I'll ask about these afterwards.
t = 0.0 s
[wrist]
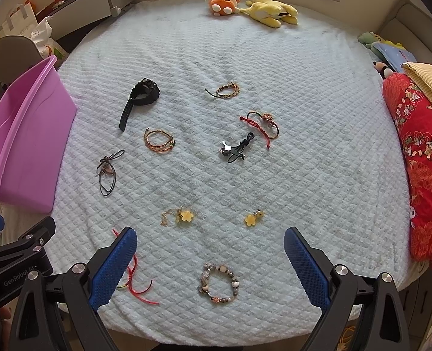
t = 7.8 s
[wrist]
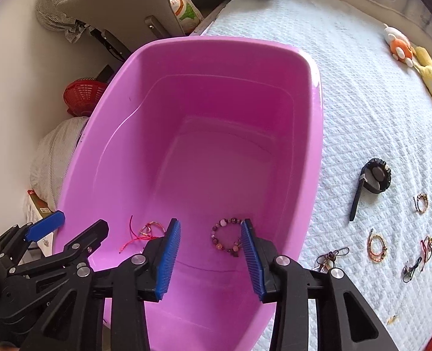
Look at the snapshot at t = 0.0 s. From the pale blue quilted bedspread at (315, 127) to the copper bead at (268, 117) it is 0.12 m.
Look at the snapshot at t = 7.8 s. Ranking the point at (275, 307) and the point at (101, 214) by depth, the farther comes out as the point at (101, 214).
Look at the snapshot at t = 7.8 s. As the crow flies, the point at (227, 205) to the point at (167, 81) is 0.23 m.
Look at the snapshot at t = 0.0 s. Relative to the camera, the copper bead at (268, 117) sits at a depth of 0.36 m.
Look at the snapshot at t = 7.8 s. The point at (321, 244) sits 0.27 m from the camera.
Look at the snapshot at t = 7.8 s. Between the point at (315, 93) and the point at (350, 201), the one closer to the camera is the point at (315, 93).
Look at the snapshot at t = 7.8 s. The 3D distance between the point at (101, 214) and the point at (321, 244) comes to 0.36 m.
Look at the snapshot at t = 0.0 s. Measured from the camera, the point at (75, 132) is 0.36 m away.
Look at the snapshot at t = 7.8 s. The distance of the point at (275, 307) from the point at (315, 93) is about 0.19 m.
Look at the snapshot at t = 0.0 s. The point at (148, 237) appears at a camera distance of 0.28 m.
